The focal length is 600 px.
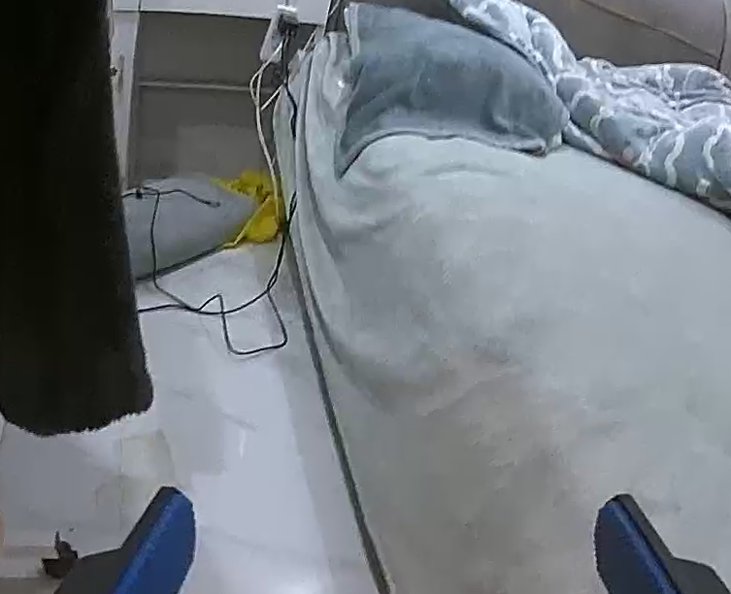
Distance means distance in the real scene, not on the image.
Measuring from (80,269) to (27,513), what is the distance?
0.46 metres

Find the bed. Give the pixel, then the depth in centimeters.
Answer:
(591,318), 48.7 centimeters

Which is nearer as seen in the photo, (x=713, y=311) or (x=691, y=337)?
(x=691, y=337)

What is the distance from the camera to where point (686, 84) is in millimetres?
1556

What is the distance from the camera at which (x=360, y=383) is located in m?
0.74

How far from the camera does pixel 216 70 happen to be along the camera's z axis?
1576mm

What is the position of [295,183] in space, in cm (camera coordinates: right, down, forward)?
(-14.4, -23.2, 120.4)

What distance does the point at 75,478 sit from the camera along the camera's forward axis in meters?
0.74

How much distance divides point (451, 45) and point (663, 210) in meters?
0.48

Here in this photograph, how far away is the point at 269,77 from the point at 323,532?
1104 millimetres

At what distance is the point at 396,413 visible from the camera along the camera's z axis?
631 millimetres

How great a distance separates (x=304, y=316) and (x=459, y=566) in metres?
0.78

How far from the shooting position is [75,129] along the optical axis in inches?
14.35

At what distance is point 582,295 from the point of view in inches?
20.53

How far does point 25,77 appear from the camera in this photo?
33.3 centimetres

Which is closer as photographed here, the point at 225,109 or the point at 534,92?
the point at 534,92

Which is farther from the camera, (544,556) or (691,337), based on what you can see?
(691,337)

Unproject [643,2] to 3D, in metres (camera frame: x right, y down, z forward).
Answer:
(0.915, -1.012, 1.676)
